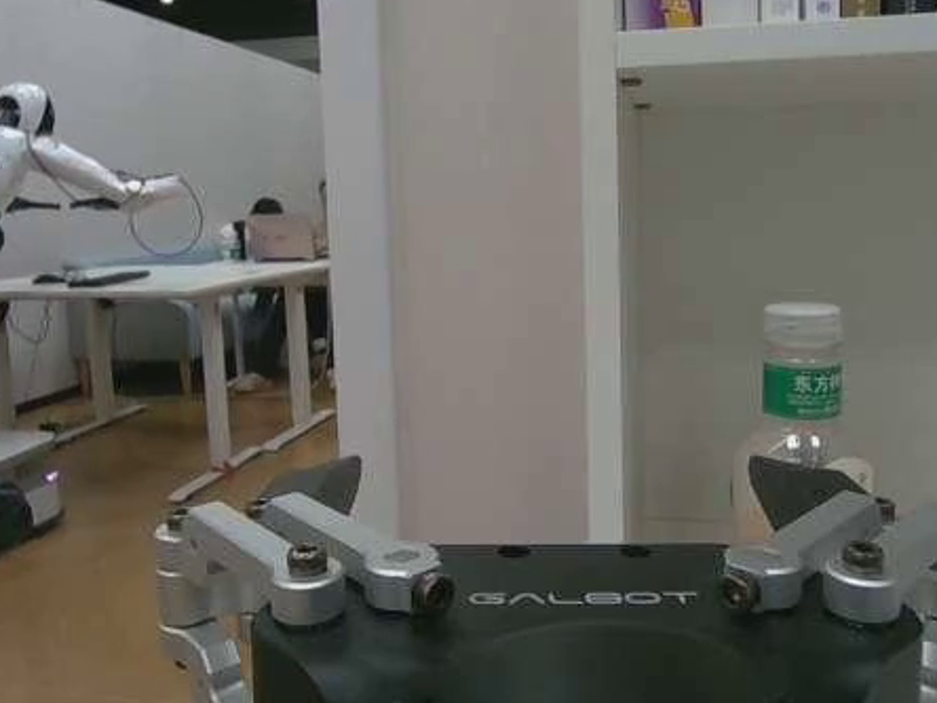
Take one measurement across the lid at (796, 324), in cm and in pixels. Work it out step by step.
Physical span ≈ 3.8 cm
Endpoints: (765, 324), (840, 324)
Span in the image = 840 − 765 = 75 px
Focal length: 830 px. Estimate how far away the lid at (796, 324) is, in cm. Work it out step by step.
Distance = focal length × physical span / span in the image = 830 × 3.8 / 75 = 42.1 cm
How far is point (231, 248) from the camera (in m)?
4.411
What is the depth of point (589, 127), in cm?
41.8
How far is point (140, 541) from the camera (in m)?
2.447
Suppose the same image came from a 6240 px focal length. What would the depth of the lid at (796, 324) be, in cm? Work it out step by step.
Distance = focal length × physical span / span in the image = 6240 × 3.8 / 75 = 316.2 cm
